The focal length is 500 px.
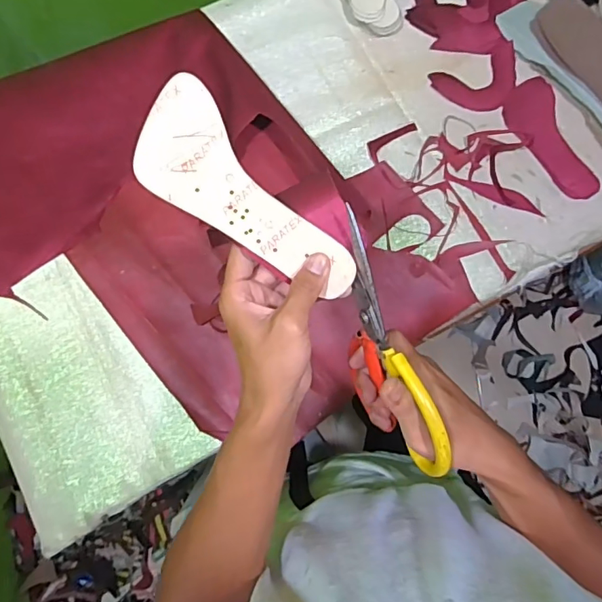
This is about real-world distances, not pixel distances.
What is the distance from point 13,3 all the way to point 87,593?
1.503 m

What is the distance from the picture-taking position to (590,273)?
1.332m

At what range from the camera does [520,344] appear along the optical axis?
1.424 meters

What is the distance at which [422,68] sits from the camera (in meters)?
0.741

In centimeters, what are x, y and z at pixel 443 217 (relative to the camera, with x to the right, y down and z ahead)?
(20.3, -11.9, 70.4)

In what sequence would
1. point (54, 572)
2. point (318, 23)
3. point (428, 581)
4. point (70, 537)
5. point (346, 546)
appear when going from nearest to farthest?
1. point (428, 581)
2. point (346, 546)
3. point (70, 537)
4. point (318, 23)
5. point (54, 572)

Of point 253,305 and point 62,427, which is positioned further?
point 62,427

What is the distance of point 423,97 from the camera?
2.405ft

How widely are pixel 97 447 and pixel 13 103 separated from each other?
533 millimetres

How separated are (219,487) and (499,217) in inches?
21.33

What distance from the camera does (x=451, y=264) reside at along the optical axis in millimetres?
690

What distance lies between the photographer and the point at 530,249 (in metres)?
0.695

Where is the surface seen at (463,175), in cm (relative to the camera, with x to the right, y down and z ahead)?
(23.5, -18.1, 71.1)

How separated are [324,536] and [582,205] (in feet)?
1.899

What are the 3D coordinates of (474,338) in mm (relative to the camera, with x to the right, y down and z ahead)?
(500, 106, 1428)

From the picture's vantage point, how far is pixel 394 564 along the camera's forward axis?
0.344 m

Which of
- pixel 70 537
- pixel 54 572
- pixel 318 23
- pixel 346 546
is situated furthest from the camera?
pixel 54 572

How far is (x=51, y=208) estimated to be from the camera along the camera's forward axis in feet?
2.361

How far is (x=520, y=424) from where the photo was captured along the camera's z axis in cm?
138.2

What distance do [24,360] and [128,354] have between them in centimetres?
13.1

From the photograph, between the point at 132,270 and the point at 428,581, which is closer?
the point at 428,581

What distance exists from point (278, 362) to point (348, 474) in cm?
32.6

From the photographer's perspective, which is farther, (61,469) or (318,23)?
(318,23)
